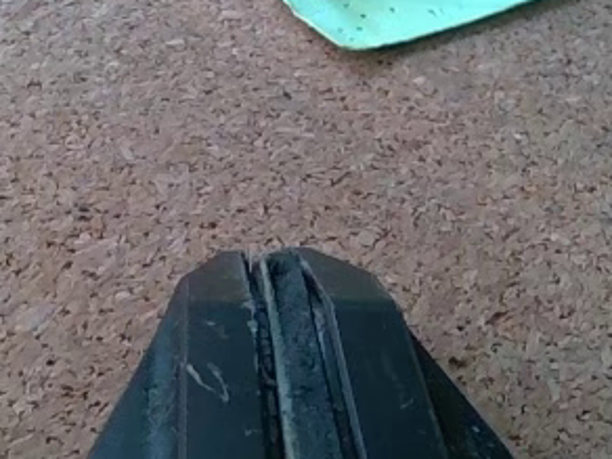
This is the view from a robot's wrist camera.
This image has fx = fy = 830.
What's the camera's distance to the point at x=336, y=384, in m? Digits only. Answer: 0.071
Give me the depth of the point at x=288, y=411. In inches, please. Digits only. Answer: 2.7
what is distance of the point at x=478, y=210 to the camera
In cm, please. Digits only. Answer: 12.6
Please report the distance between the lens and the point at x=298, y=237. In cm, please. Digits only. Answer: 11.9
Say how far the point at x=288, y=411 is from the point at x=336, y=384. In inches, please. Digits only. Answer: 0.2
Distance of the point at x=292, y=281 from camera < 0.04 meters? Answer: no
